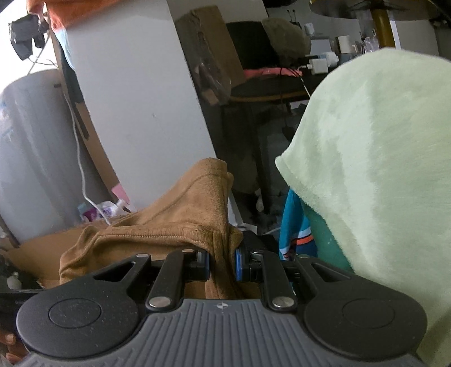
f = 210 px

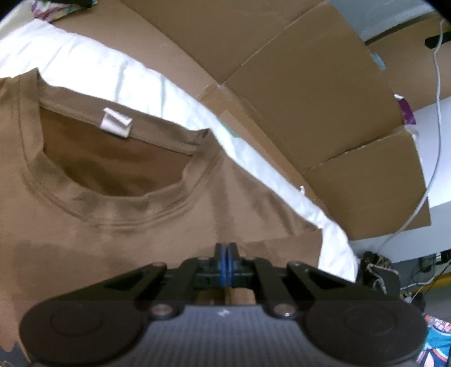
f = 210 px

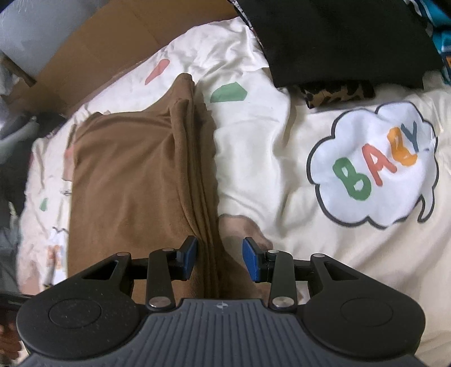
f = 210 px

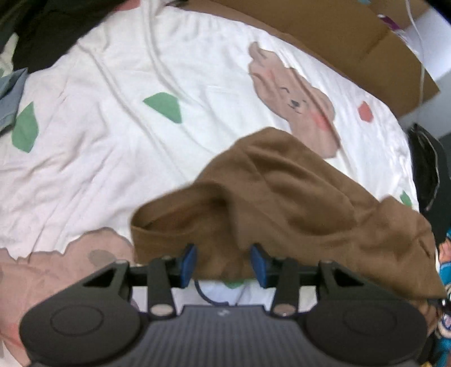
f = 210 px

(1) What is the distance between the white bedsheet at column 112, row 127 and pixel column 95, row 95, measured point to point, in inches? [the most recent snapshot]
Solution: Estimated: 2.2 inches.
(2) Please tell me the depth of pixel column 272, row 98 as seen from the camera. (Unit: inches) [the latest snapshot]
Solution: 11.2 inches, roughly.
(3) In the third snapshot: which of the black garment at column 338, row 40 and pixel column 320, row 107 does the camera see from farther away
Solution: pixel column 320, row 107
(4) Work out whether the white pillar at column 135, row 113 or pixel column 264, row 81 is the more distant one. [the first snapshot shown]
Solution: Pixel column 264, row 81.
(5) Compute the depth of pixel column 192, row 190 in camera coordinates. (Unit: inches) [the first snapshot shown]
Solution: The camera is 5.6 inches from pixel column 192, row 190.
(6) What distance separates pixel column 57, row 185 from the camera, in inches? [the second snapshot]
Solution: About 3.6 inches from the camera.
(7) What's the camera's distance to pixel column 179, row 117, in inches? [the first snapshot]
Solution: It's about 16.6 inches away.
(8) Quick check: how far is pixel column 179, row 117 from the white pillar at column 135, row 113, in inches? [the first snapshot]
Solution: Straight line: 3.9 inches.
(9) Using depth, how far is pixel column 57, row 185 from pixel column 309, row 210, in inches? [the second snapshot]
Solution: It comes to 11.1 inches.
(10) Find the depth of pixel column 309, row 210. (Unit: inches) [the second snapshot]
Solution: Its depth is about 10.7 inches.
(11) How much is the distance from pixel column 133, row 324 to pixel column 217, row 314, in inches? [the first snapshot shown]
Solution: It comes to 0.9 inches.
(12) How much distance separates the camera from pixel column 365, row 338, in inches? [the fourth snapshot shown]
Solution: The depth is 1.6 inches.
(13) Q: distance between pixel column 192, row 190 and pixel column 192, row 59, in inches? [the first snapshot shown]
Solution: Roughly 17.8 inches.
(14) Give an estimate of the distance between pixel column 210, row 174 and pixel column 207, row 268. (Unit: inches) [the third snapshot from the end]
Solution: Roughly 3.4 inches.
